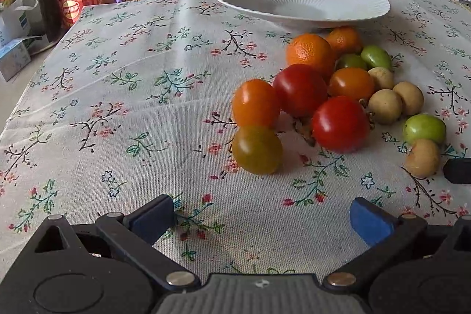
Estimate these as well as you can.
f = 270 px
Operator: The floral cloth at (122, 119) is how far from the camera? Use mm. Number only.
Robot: 193
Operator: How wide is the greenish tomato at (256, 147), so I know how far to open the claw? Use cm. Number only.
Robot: 2.9
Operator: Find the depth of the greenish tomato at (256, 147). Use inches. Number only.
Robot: 6.0
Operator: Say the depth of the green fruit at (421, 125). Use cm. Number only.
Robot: 16.3
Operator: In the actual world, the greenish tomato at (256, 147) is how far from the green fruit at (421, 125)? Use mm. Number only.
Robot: 113
